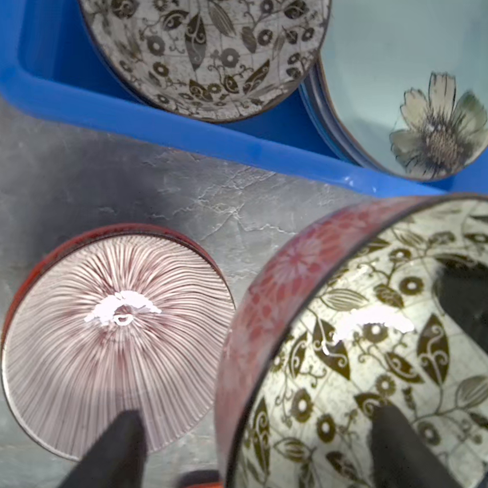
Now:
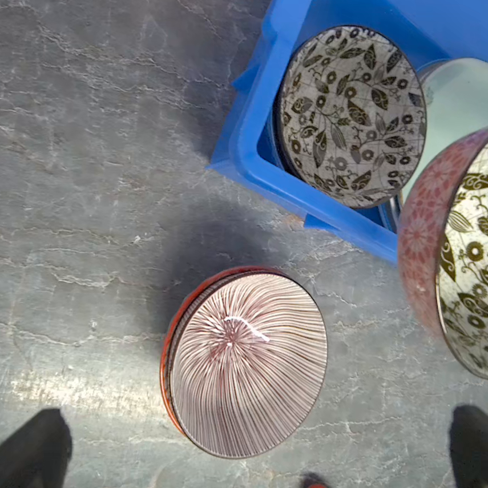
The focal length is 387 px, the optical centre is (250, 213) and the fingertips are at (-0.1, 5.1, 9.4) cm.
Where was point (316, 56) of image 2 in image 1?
out of view
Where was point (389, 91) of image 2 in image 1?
out of view
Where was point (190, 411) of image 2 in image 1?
[67, 415]
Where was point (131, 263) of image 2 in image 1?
out of view
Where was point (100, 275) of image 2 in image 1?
out of view
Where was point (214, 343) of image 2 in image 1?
[103, 323]
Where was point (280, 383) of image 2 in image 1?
[193, 352]
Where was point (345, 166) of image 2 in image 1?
[235, 60]
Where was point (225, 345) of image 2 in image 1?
[119, 321]
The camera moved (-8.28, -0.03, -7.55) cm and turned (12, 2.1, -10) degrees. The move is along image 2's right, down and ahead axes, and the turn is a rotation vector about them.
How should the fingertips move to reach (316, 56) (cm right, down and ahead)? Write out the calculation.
In image 1: out of view, so can't triangulate
Depth ≈ 27.7 cm
Right of the camera ≈ 4.7 cm
Down from the camera ≈ -10.5 cm
Offset = (right, down, depth) − fingertips = (4.7, -10.5, 27.7) − (-0.1, 5.1, 9.4) = (4.8, -15.6, 18.3) cm
If I closed now, would that point be between the fingertips? no
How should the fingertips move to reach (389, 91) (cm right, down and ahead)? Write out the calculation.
In image 1: out of view, so can't triangulate
Depth ≈ 29.5 cm
Right of the camera ≈ 10.6 cm
Down from the camera ≈ -8.7 cm
Offset = (right, down, depth) − fingertips = (10.6, -8.7, 29.5) − (-0.1, 5.1, 9.4) = (10.7, -13.8, 20.1) cm
If I closed now, would that point be between the fingertips? no
